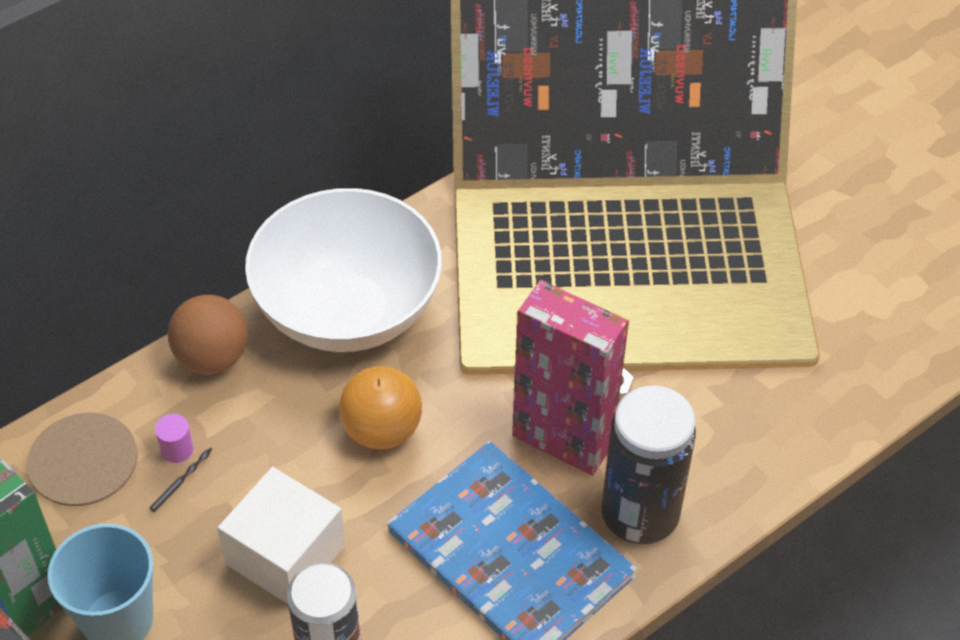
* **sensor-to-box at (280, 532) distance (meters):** 1.39
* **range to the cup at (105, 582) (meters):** 1.41
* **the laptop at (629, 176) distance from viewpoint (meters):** 1.70
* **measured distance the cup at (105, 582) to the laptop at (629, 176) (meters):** 0.66
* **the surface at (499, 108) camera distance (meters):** 1.67
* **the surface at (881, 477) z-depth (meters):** 2.22
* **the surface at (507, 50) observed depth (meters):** 1.65
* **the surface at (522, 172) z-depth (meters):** 1.69
